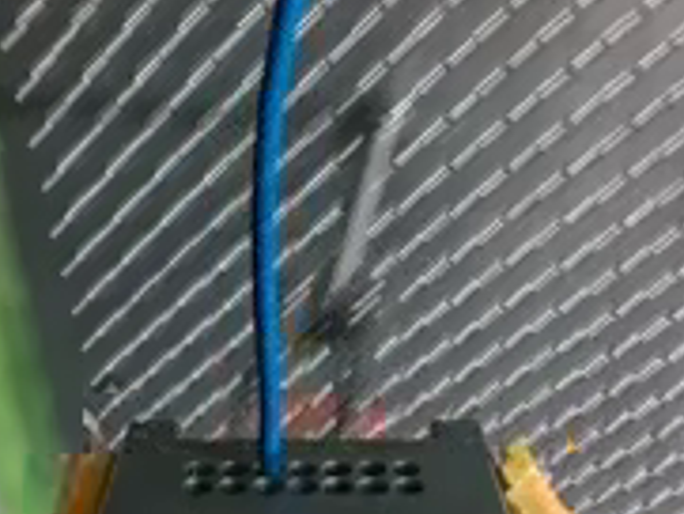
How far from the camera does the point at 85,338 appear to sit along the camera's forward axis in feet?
1.590

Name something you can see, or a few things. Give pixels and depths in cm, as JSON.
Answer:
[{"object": "dark grey perforated block connector", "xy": [304, 512], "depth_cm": 11.3}]

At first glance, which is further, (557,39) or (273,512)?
(557,39)

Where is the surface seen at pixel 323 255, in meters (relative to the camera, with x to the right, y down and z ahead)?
(-0.007, -0.001, 0.438)

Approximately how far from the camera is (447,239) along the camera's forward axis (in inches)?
16.68

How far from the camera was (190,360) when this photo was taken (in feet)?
1.578

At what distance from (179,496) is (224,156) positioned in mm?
311

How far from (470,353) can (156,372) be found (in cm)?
13.7

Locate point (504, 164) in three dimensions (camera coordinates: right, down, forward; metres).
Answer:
(0.056, -0.032, 0.402)

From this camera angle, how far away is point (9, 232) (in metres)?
0.459

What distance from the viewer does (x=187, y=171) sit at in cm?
42.7

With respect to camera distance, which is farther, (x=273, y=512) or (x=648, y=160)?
(x=648, y=160)

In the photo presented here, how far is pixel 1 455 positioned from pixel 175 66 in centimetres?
23.9

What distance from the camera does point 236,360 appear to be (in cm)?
47.6

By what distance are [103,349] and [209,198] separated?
0.099 metres

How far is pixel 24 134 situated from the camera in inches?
16.94

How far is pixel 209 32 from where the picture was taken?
1.289ft

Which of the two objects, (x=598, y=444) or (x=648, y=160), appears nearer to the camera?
(x=648, y=160)
